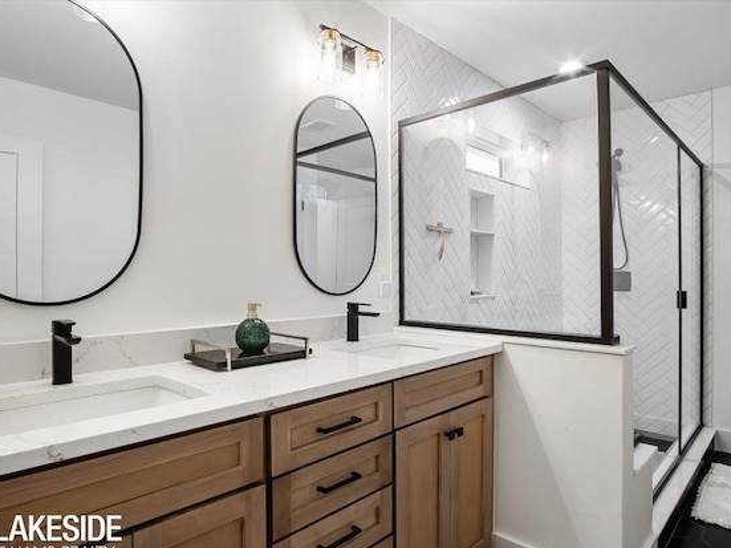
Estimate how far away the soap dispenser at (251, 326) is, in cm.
158.0
